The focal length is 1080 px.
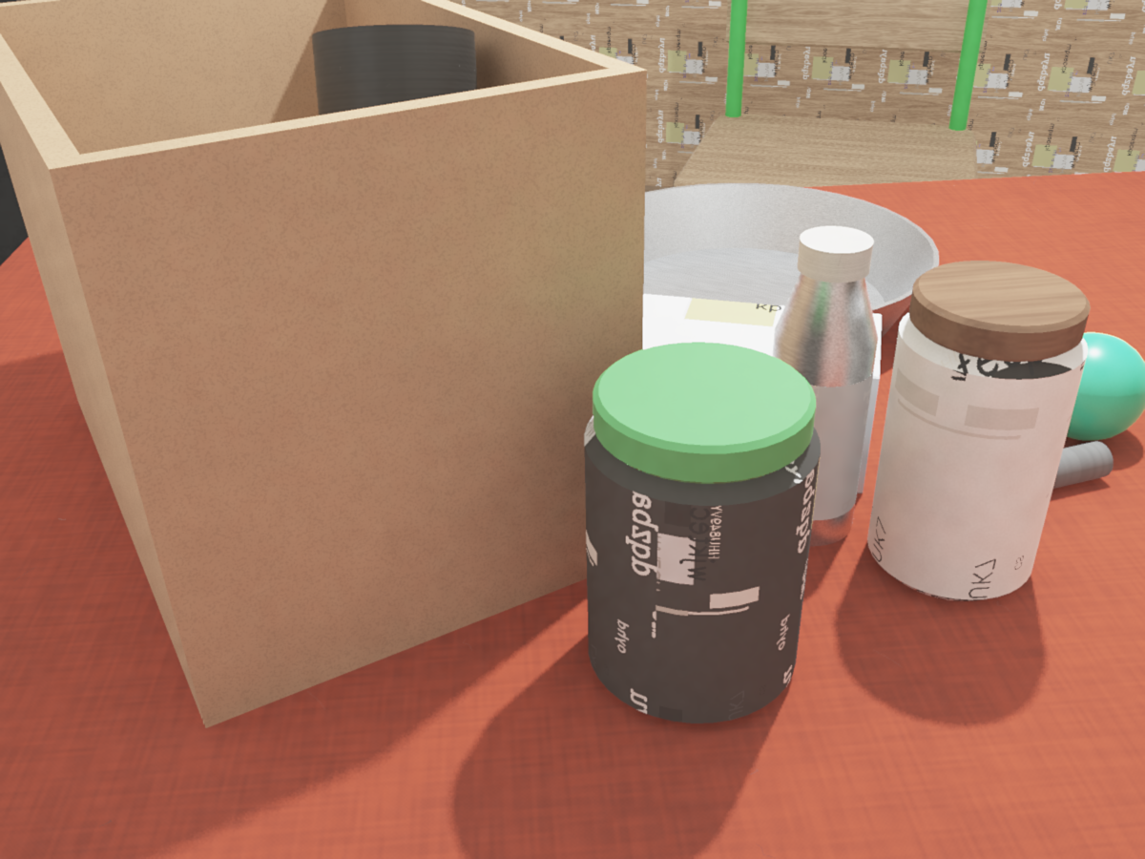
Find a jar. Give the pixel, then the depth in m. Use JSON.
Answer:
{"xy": [698, 528], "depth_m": 0.357}

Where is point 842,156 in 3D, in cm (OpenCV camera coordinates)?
(42.6, -43.2, 170.5)

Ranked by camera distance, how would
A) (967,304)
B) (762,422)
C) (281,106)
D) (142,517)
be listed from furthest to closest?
1. (281,106)
2. (967,304)
3. (142,517)
4. (762,422)

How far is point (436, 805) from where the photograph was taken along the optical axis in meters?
0.382

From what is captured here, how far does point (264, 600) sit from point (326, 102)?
7.90 inches

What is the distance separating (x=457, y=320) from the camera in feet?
1.283

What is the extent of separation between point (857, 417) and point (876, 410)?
5.64 inches

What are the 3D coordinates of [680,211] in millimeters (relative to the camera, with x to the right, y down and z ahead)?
(81, -162, 803)

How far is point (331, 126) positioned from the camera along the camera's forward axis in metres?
0.336

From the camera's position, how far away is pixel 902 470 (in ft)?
1.478

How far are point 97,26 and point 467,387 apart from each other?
1.019 ft

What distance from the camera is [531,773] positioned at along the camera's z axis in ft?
1.290

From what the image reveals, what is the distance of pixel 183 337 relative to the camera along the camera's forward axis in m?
0.342

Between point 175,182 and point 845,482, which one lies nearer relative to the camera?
point 175,182

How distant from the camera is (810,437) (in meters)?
0.370

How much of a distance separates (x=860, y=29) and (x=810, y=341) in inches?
59.75

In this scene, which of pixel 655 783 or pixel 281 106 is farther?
pixel 281 106

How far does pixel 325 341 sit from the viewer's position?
0.368 meters
